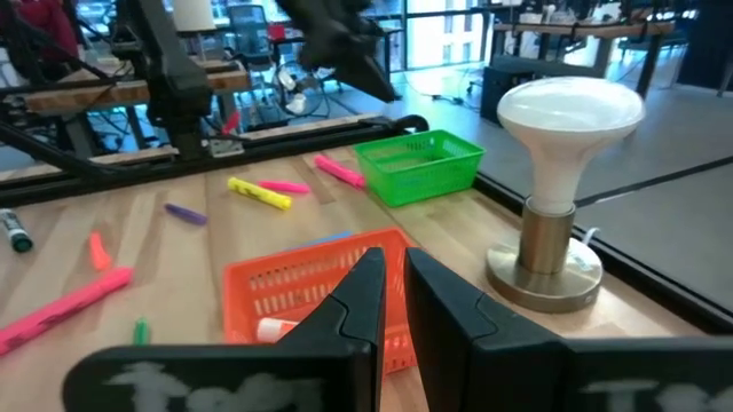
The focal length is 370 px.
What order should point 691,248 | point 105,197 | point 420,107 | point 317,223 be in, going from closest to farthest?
point 317,223 → point 105,197 → point 691,248 → point 420,107

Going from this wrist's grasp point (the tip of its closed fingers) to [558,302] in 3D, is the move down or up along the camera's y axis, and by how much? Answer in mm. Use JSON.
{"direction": "down", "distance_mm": 64}

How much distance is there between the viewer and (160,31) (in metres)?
0.532

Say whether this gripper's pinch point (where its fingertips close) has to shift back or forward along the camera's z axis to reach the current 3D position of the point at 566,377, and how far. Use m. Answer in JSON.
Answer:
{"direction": "back", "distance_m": 0.072}

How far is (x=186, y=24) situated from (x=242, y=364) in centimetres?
198.6

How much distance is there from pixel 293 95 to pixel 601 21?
2.703 meters

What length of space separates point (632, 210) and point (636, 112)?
2230 millimetres

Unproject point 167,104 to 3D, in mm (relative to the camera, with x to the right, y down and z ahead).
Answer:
(-296, -148, 556)

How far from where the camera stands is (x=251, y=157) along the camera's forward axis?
2.107ft

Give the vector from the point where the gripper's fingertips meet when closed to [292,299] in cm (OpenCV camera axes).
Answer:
(-7.2, 6.4, 21.1)

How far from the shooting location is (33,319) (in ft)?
1.027

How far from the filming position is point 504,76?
3239 mm

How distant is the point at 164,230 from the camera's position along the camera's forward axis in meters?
0.459

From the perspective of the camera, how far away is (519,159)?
105.23 inches

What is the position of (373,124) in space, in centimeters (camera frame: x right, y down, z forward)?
(1.9, -15.8, 74.8)

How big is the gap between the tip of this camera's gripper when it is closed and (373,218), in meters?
0.353

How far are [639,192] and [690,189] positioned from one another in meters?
0.316

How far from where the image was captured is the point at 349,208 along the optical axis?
1.593 ft

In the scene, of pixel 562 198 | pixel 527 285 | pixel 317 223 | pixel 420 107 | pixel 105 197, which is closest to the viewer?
pixel 562 198

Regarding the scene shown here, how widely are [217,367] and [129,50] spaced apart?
5.280 ft

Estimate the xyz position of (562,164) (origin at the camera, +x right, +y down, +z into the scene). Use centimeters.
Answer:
(14.6, -2.9, 27.3)

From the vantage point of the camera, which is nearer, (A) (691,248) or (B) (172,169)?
(B) (172,169)

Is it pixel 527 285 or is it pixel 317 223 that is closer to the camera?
pixel 527 285

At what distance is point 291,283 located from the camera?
315 millimetres

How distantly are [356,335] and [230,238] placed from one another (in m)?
0.410

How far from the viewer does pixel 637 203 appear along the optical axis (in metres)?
2.105
